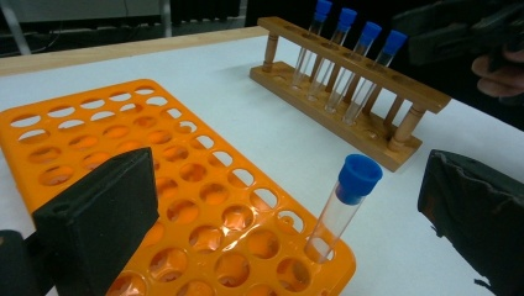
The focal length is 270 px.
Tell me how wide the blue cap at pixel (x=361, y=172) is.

14 mm

